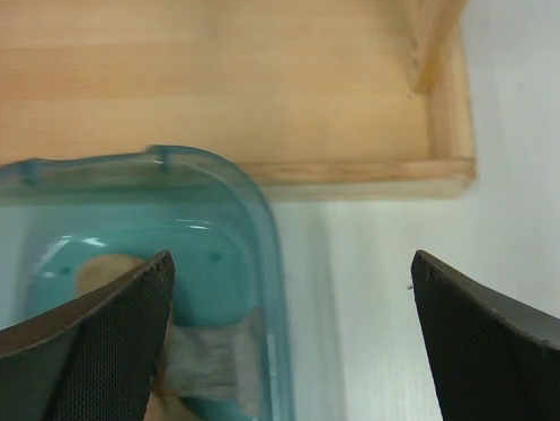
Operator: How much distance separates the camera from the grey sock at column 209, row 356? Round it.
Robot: 33 centimeters
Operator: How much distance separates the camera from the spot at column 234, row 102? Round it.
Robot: 39 centimeters
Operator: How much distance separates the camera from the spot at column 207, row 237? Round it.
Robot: 37 centimeters
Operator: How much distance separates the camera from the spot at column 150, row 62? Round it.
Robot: 42 centimeters
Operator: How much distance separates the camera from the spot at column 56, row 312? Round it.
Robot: 10 centimeters
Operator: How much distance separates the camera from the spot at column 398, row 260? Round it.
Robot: 35 centimeters
